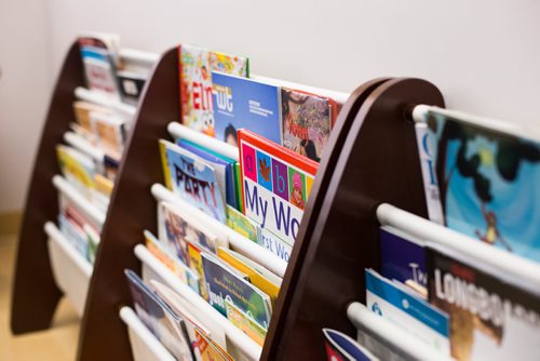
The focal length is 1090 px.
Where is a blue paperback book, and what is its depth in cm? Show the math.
Location: (245, 107)
Edges: (213, 89), (280, 128)
Size in pixels = √((280 − 213)² + (128 − 89)²) = 78 px
Real size ≈ 14.1 cm
Depth = focal length × real size / size in pixels = 1090 × 14.1 / 78 = 197.0 cm
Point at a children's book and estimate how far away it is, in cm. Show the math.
Location: (274, 188)
Edges: (260, 136), (287, 259)
Size in pixels = √((287 − 260)² + (259 − 136)²) = 126 px
Real size ≈ 21.3 cm
Depth = focal length × real size / size in pixels = 1090 × 21.3 / 126 = 184.3 cm
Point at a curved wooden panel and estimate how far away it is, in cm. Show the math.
Location: (43, 209)
Edges: (24, 332), (76, 42)
Size in pixels = √((76 − 24)² + (332 − 42)²) = 295 px
Real size ≈ 79.7 cm
Depth = focal length × real size / size in pixels = 1090 × 79.7 / 295 = 294.5 cm
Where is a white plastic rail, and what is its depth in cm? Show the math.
Location: (228, 231)
Edges: (152, 186), (284, 270)
Size in pixels = √((284 − 152)² + (270 − 186)²) = 156 px
Real size ≈ 27.0 cm
Depth = focal length × real size / size in pixels = 1090 × 27.0 / 156 = 188.7 cm
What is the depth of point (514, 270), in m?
1.432
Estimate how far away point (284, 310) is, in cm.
164.8
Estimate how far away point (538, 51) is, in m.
1.519
